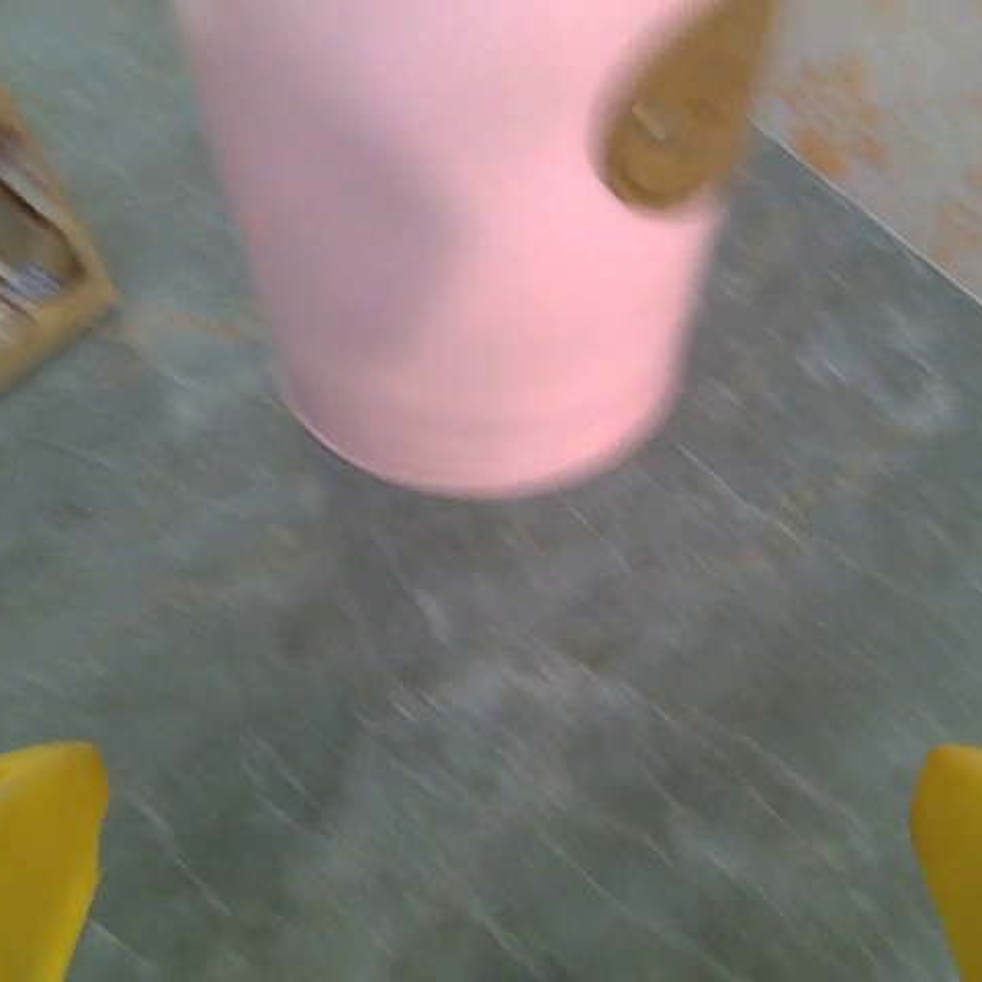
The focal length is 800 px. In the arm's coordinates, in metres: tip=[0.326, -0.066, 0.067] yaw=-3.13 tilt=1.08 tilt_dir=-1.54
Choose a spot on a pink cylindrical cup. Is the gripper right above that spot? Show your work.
Pink cylindrical cup: pixel (461, 266)
Spot straight below the gripper: (519, 872)
Offset right in the image ≈ -0.008 m
Offset up in the image ≈ 0.080 m
Image right, in the arm's axes = (cos(yaw), sin(yaw)) = (cos(-3.13), sin(-3.13)) = (-1.000, -0.012)
Image up, in the arm's axes = (-sin(yaw), cos(yaw)) = (0.012, -1.000)
Move = offset right × image right + offset up × image up = -0.008 × (-1.000, -0.012) + 0.080 × (0.012, -1.000) = (0.009, -0.080) m
New position = tip + move = (0.326, -0.066) + (0.009, -0.080) = (0.335, -0.146) m
Length of the move = √(0.009² + (-0.080)²) = 0.081 m
Lined up (within 0.02 m)? 0.081 ≥ 0.02, so no
